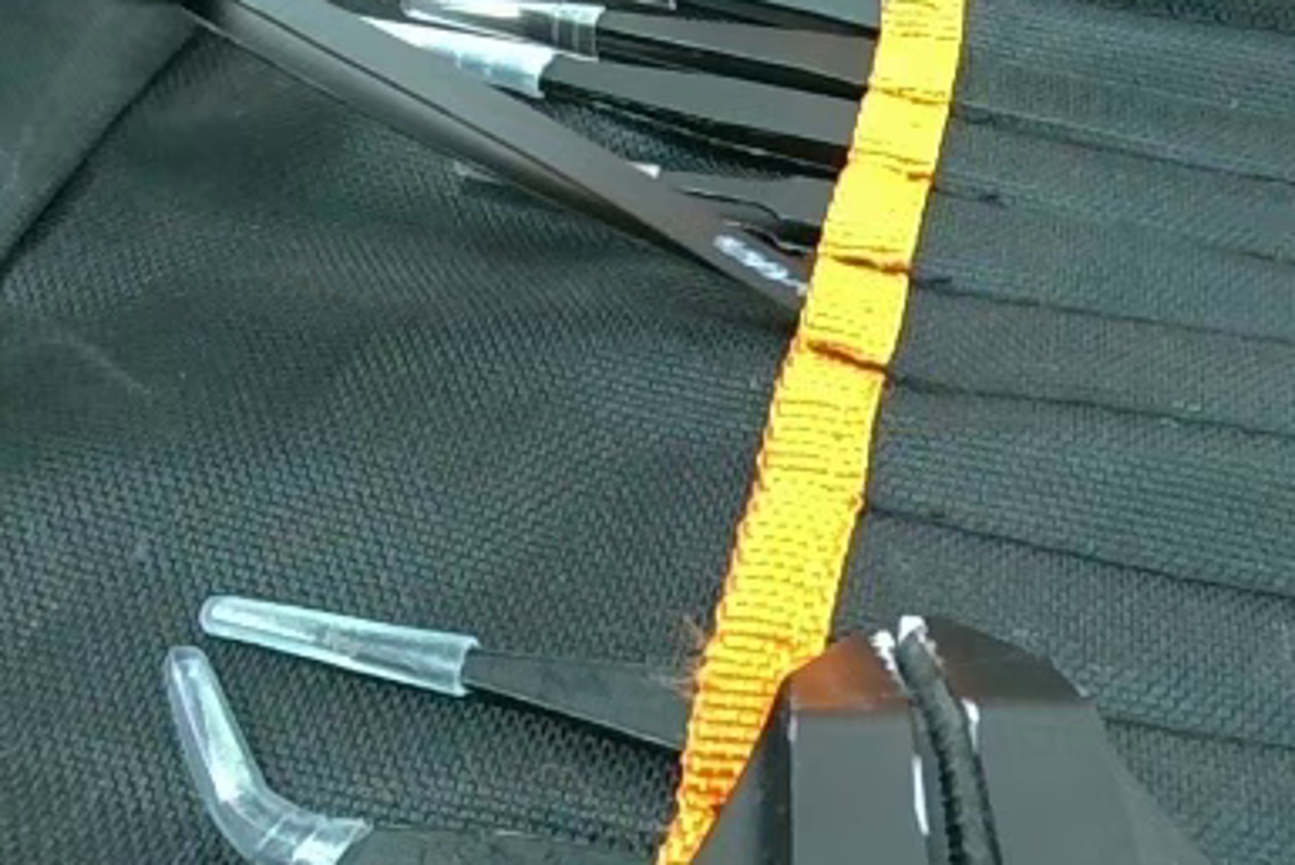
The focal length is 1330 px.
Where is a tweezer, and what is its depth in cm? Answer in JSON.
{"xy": [808, 58], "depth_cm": 15.0}
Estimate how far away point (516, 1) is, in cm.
15.3
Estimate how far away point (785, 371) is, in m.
0.119
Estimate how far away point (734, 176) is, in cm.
14.2
